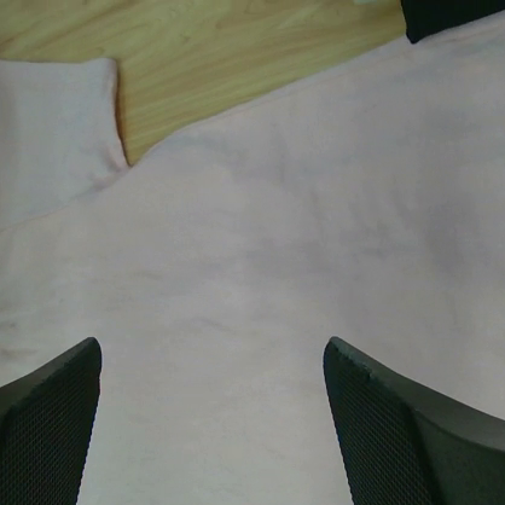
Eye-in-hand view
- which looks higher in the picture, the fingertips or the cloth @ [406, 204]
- the cloth @ [406, 204]
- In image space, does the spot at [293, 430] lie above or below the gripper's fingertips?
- below
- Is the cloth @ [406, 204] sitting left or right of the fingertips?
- right
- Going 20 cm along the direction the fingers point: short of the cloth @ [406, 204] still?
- no
